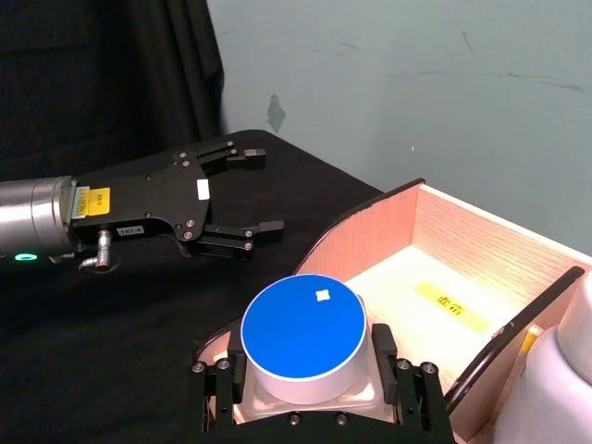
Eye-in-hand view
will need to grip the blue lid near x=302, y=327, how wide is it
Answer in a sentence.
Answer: That'd be about 1.8 in.
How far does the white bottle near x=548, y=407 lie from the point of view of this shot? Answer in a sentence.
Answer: It's roughly 4.5 in from the lens.
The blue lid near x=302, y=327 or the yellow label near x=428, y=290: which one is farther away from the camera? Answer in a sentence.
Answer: The farther one is the yellow label.
